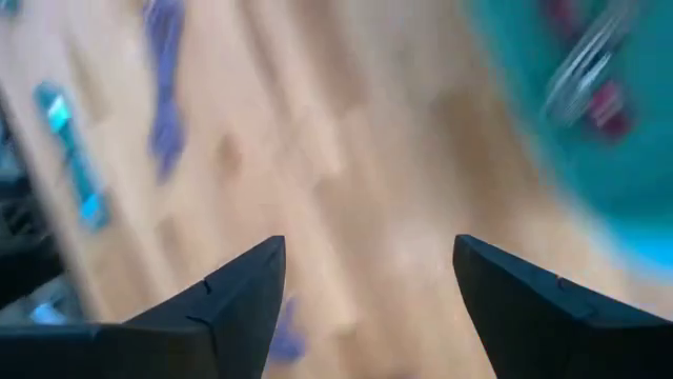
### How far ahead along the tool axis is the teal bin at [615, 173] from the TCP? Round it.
The gripper's remaining advance to be level with the teal bin at [615, 173] is 15 cm.

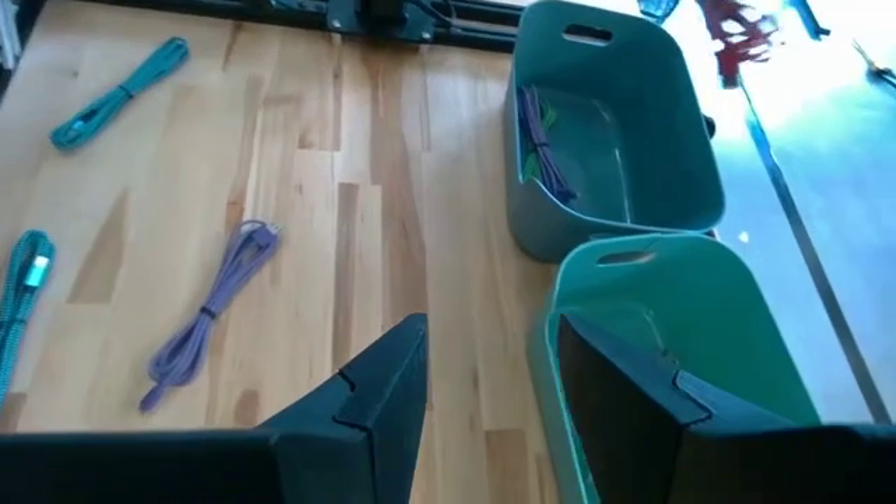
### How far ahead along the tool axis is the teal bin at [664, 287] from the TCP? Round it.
The gripper's remaining advance to be level with the teal bin at [664, 287] is 31 cm.

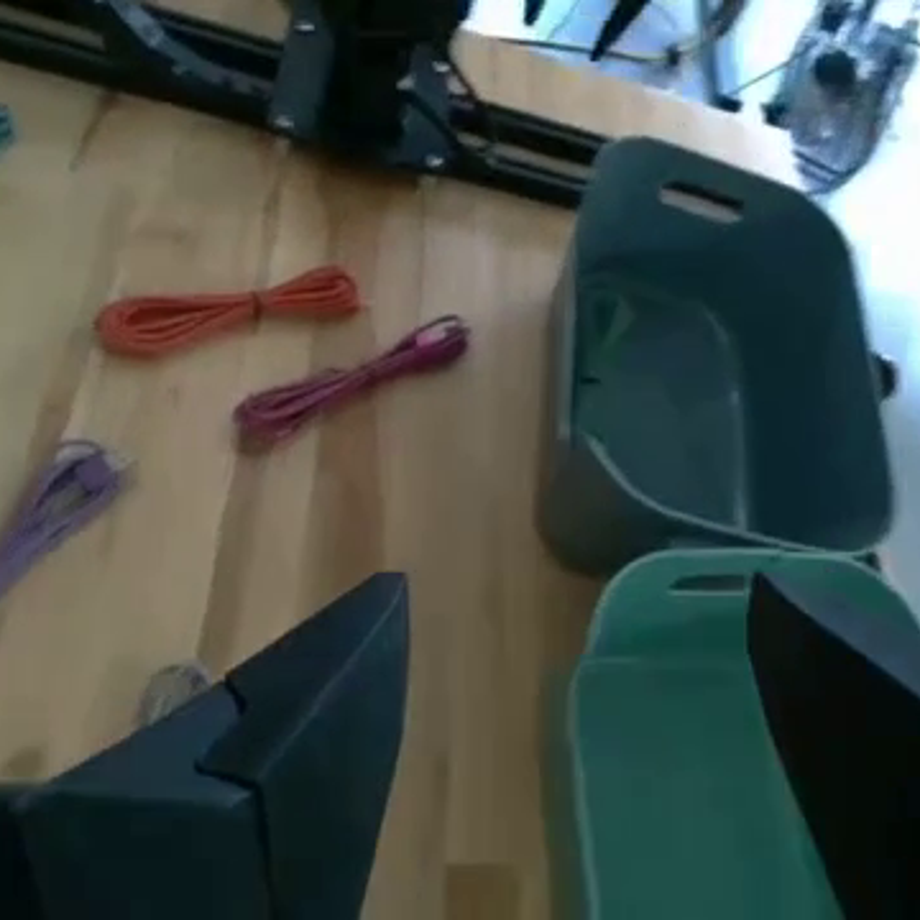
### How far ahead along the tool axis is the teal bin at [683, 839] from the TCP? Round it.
The gripper's remaining advance to be level with the teal bin at [683, 839] is 25 cm.

